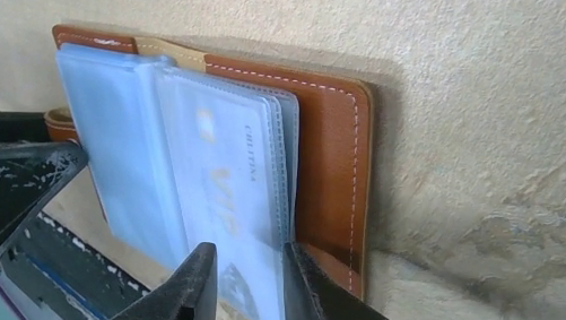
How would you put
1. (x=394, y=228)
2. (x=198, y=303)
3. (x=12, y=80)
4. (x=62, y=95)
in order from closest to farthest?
(x=198, y=303) → (x=394, y=228) → (x=62, y=95) → (x=12, y=80)

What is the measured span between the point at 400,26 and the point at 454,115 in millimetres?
25

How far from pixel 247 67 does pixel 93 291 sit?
0.794 ft

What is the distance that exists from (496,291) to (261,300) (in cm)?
7.7

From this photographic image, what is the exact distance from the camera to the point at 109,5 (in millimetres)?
188

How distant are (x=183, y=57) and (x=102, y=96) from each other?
44mm

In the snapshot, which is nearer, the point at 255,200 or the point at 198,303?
the point at 198,303

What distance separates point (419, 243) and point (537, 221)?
0.033 metres

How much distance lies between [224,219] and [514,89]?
0.324 ft

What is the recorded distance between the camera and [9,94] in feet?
0.931

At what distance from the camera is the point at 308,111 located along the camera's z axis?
0.138 metres

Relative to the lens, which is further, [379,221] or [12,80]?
[12,80]

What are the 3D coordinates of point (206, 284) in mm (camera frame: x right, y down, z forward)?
(-17, 28, 107)

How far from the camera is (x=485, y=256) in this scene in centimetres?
12.9

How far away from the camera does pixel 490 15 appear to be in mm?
107

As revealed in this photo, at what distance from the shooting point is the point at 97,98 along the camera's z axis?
0.632 feet

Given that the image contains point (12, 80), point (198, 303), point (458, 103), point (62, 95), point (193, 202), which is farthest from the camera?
point (12, 80)

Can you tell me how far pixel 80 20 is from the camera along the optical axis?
0.205 m

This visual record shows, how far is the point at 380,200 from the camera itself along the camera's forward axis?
14.4 cm

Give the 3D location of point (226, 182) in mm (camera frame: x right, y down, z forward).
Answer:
(-19, 8, 160)

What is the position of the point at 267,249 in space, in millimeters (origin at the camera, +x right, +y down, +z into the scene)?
(-5, 29, 158)

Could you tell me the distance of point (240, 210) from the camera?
161 mm

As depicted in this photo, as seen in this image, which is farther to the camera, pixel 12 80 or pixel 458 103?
pixel 12 80
